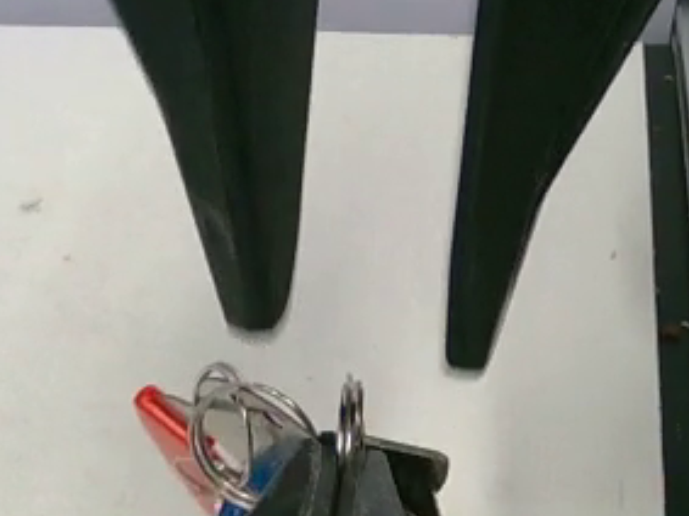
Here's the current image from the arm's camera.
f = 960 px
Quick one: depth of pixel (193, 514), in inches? 14.2in, roughly.
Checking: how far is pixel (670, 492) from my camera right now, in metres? I'd say 0.355m.
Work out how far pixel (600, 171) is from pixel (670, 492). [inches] approx 7.7in
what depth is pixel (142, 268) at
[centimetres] Pixel (142, 268) sits about 46.8cm away.
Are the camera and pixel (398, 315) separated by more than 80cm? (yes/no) no
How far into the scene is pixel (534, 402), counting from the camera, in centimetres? Estimated at 38.8cm.
